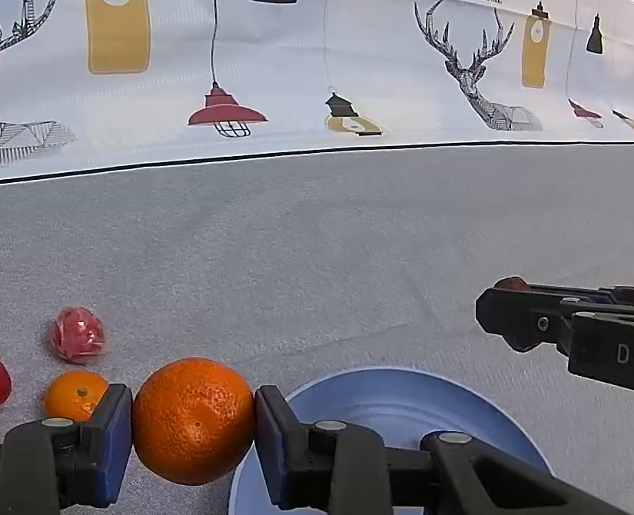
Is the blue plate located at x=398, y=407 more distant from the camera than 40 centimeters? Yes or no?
no

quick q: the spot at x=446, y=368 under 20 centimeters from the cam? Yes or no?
no

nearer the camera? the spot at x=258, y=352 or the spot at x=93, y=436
the spot at x=93, y=436

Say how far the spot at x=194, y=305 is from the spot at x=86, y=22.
about 30.3 centimeters

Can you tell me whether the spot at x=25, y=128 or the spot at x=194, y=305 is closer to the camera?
the spot at x=194, y=305

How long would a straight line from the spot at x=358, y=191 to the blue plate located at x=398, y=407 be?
about 22.6 centimeters

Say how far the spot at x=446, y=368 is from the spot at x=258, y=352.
about 13.1 centimeters

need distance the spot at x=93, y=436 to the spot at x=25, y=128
about 43.4 centimeters

